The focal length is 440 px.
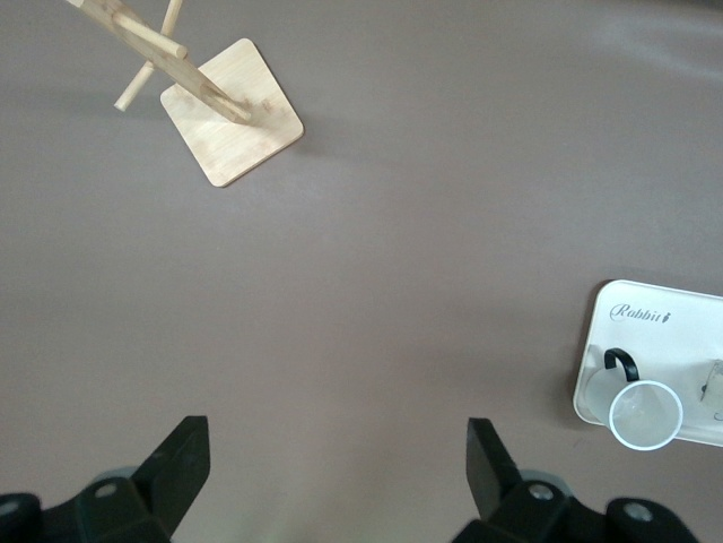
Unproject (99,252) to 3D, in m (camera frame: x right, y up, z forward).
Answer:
(-0.409, 0.036, 0.671)

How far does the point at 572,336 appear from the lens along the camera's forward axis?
0.656 metres

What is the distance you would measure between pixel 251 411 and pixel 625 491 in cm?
59.7

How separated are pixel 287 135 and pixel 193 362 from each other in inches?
14.79

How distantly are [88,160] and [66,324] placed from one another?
25.8cm

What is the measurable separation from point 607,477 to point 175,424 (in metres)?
0.682

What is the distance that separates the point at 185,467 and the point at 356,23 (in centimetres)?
65.0

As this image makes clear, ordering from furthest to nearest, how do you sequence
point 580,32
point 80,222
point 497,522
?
point 80,222 → point 580,32 → point 497,522

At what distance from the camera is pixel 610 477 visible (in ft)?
2.214

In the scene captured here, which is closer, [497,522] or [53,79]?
[497,522]

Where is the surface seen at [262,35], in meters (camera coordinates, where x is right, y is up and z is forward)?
(-0.149, 0.350, 0.632)

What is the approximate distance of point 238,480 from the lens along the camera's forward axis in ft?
2.284

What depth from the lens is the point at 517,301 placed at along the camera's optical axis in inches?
25.75

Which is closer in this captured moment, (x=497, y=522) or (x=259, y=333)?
(x=497, y=522)

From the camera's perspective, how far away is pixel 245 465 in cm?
69.3

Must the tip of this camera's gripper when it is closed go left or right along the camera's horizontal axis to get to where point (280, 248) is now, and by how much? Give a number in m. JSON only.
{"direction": "left", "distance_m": 0.117}

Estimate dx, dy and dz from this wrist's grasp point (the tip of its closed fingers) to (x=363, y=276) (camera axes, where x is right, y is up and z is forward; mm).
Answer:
(7, 62, 495)

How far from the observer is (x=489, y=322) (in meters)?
0.658

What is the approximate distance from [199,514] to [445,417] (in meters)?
0.428

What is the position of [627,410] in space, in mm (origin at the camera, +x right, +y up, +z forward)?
(396, -202, 655)

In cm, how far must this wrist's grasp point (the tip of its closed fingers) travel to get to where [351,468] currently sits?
57.6

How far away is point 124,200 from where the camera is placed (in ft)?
2.173

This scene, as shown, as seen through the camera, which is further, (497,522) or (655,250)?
(655,250)

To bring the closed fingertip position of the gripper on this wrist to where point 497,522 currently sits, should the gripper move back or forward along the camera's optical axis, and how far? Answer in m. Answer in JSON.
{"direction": "back", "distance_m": 0.075}

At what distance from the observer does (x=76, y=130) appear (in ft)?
2.151

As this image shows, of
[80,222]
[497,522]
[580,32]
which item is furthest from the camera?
[80,222]

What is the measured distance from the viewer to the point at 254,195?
0.654m
